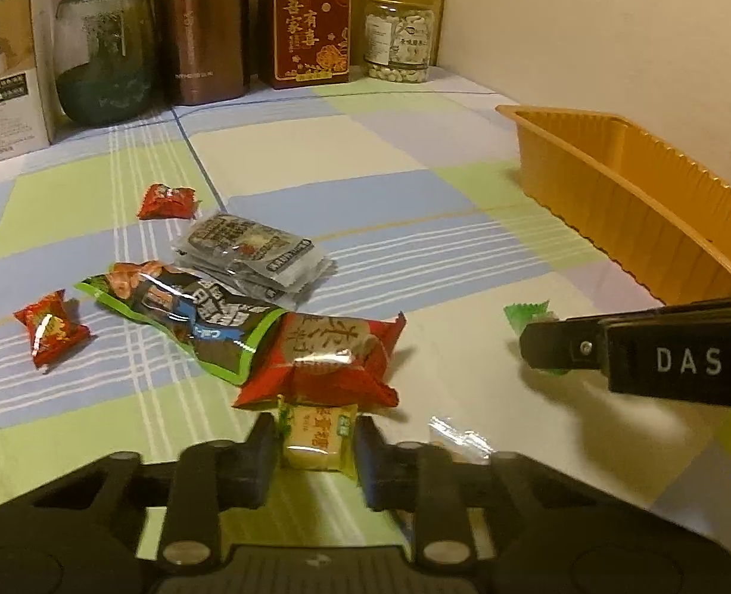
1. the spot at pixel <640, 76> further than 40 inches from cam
no
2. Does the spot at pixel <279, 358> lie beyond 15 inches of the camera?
no
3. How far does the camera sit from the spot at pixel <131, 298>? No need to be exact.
About 8 inches.
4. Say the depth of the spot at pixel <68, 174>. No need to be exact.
About 13 inches from the camera.
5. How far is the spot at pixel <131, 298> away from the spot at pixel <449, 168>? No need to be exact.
Best guess: 11 inches.
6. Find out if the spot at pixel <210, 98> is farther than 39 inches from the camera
no
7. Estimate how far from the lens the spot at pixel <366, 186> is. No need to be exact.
Maybe 13 inches.
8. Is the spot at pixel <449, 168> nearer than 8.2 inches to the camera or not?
no
